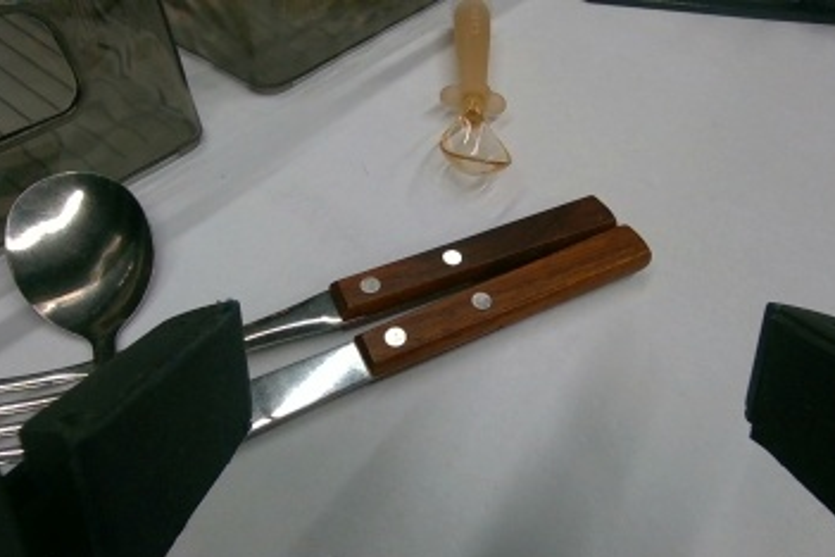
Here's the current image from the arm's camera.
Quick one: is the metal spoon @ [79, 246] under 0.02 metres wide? nope
